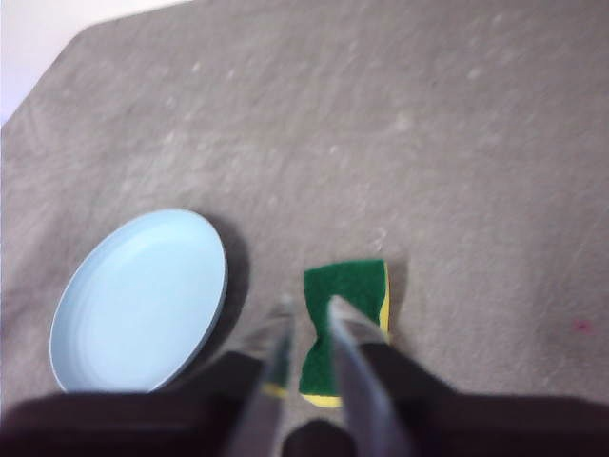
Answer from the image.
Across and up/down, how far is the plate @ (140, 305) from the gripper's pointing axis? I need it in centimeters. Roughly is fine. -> left by 17 cm, then down by 16 cm
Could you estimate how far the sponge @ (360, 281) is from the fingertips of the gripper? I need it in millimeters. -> around 193 mm
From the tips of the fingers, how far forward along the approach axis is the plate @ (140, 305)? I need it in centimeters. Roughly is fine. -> around 26 cm
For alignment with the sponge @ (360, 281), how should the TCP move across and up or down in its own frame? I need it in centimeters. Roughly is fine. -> right by 4 cm, then down by 8 cm
